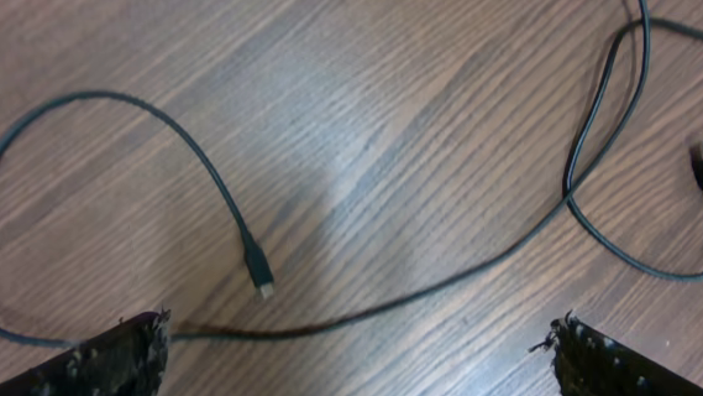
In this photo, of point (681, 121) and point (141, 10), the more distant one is point (681, 121).
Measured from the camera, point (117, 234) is 25 cm away.
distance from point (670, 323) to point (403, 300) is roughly 21 cm
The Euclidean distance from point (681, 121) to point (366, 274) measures 27 cm.
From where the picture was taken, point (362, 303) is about 27 cm away.
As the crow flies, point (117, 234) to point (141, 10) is 14 cm.
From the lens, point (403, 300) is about 27 cm away.
